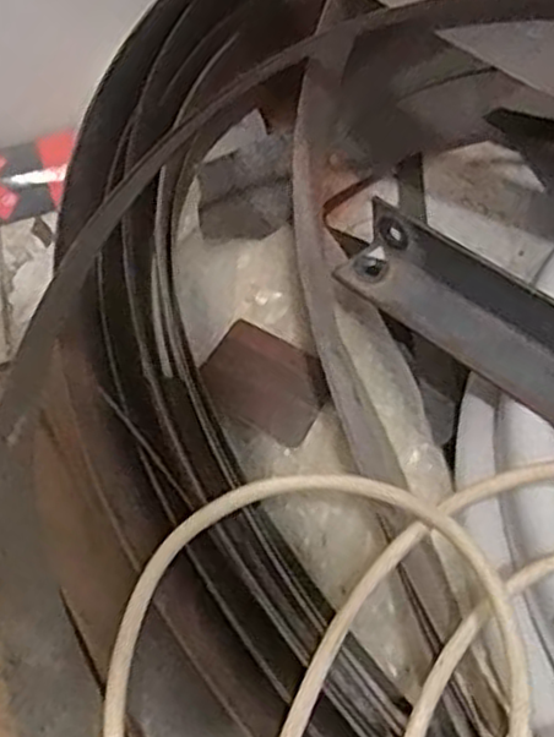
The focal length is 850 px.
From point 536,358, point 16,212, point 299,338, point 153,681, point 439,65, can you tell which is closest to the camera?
point 153,681

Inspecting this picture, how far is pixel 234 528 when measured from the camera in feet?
1.641

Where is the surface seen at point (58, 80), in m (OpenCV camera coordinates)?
(-0.205, -0.272, 0.793)

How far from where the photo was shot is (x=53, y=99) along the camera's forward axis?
0.809 m

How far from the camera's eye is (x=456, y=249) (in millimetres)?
584

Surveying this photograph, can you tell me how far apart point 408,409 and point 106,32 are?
431 mm

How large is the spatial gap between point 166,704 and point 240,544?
0.337ft

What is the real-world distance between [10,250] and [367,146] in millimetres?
365

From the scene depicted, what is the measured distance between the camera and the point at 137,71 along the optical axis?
59.0cm

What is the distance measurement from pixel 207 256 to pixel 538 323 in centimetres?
27.7

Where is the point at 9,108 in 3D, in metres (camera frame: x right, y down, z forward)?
(-0.259, -0.253, 0.823)

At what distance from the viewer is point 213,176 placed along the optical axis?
2.291 feet

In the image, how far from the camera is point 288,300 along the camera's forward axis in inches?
26.29

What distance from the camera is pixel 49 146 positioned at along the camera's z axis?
2.752 ft

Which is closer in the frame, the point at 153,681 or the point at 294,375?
the point at 153,681

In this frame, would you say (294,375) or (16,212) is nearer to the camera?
(294,375)

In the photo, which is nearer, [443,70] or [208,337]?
[208,337]

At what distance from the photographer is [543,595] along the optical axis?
48.0 centimetres

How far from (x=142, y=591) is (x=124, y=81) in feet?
1.123

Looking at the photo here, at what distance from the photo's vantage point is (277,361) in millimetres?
634

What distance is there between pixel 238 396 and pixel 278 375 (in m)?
0.033

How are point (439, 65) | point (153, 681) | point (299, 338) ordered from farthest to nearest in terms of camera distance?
1. point (439, 65)
2. point (299, 338)
3. point (153, 681)

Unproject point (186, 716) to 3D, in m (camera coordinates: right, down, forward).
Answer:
(-0.051, 0.199, 0.511)
